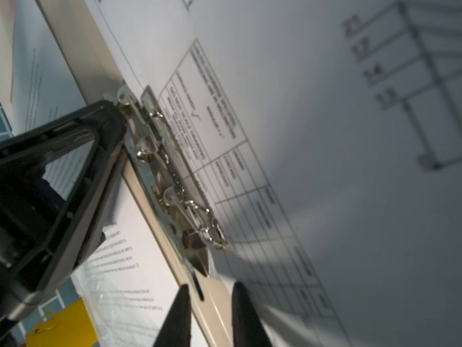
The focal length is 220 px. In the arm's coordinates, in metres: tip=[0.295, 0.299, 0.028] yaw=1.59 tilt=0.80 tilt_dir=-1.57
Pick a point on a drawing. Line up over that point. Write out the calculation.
Drawing: pixel (431, 53)
Spot straight below the gripper: (221, 277)
Gap right in the picture ≈ 0.042 m
Gap up in the picture ≈ 0.087 m
Picture right, in the arm's axes = (cos(yaw), sin(yaw)) = (cos(1.59), sin(1.59)) = (-0.019, 1.000)
Picture up, in the arm's axes = (-sin(yaw), cos(yaw)) = (-1.000, -0.019)
Move = gap right × picture right + gap up × picture up = 0.042 × (-0.019, 1.000) + 0.087 × (-1.000, -0.019) = (-0.088, 0.040) m
Target = tip + move = (0.295, 0.299) + (-0.088, 0.040) = (0.207, 0.339) m
Length of the move = √((-0.088)² + 0.040²) = 0.097 m
Lined up before the move (within 0.02 m)? 0.097 ≥ 0.02, so no
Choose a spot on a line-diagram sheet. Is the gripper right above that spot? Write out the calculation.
Line-diagram sheet: pixel (332, 79)
Spot straight below the gripper: (221, 277)
Gap right in the picture ≈ 0.029 m
Gap up in the picture ≈ 0.081 m
Picture right, in the arm's axes = (cos(yaw), sin(yaw)) = (cos(1.59), sin(1.59)) = (-0.019, 1.000)
Picture up, in the arm's axes = (-sin(yaw), cos(yaw)) = (-1.000, -0.019)
Move = gap right × picture right + gap up × picture up = 0.029 × (-0.019, 1.000) + 0.081 × (-1.000, -0.019) = (-0.082, 0.027) m
Target = tip + move = (0.295, 0.299) + (-0.082, 0.027) = (0.213, 0.326) m
Length of the move = √((-0.082)² + 0.027²) = 0.086 m
Lined up (within 0.02 m)? 0.086 ≥ 0.02, so no
